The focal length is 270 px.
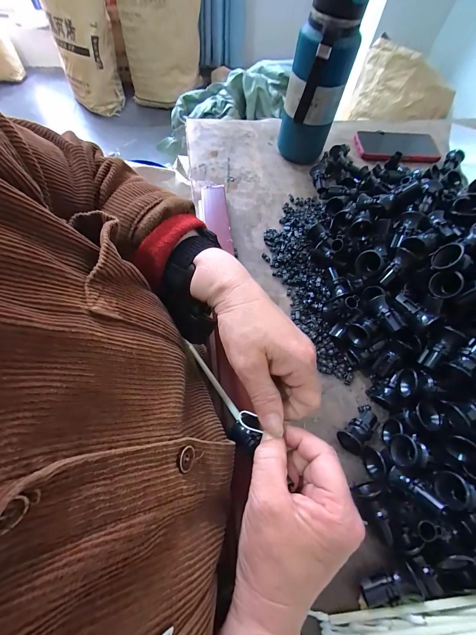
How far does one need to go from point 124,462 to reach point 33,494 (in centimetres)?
4.0

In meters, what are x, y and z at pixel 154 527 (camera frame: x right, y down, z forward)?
(-0.042, 0.106, 0.137)

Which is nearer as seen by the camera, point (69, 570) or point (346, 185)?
point (69, 570)

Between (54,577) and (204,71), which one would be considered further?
(204,71)

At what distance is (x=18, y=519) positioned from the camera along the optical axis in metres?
0.103

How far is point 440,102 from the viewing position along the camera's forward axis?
849 millimetres

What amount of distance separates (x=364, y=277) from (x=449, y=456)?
21.0 cm

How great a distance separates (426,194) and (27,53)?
262.8cm

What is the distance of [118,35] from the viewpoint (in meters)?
1.514

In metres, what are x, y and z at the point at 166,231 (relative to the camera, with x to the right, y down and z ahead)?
(-0.060, -0.073, 0.230)

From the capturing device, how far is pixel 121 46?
5.141ft

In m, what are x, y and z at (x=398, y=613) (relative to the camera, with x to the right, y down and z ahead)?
(0.136, 0.250, 0.230)

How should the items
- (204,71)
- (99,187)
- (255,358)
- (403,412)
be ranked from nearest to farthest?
(255,358), (99,187), (403,412), (204,71)

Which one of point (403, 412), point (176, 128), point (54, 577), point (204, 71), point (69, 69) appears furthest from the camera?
point (204, 71)

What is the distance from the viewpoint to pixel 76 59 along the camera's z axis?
1.400 metres

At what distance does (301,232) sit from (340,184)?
0.132 metres

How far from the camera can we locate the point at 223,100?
3.854 ft

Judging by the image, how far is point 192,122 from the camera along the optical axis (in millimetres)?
548

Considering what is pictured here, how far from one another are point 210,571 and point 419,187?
1.477 ft

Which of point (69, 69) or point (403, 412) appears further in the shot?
point (69, 69)

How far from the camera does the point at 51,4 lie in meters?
1.266

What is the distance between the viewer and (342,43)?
1.231 ft

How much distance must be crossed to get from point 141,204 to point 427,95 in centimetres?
110.1
